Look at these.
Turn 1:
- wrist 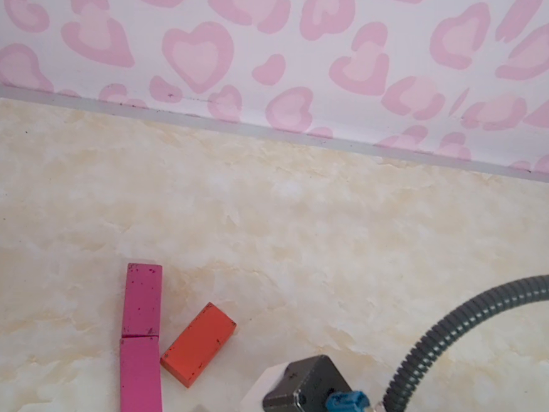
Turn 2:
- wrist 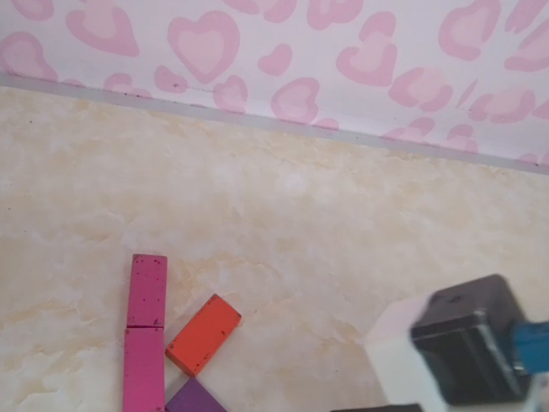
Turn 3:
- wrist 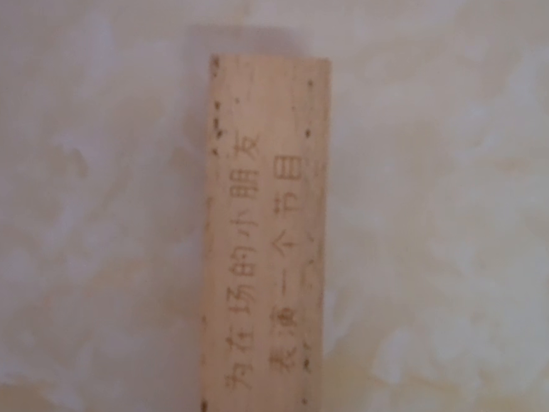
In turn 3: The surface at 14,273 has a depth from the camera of 8.9 cm.
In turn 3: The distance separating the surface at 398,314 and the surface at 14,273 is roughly 8.7 cm.
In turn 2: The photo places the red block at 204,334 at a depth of 31.9 cm.
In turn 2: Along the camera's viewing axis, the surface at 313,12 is 45.1 cm out.
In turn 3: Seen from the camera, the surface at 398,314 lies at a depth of 9.6 cm.
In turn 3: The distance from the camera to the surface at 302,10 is 10.3 cm.
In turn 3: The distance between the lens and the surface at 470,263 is 9.9 cm.
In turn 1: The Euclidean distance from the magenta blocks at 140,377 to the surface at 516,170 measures 54.2 cm.
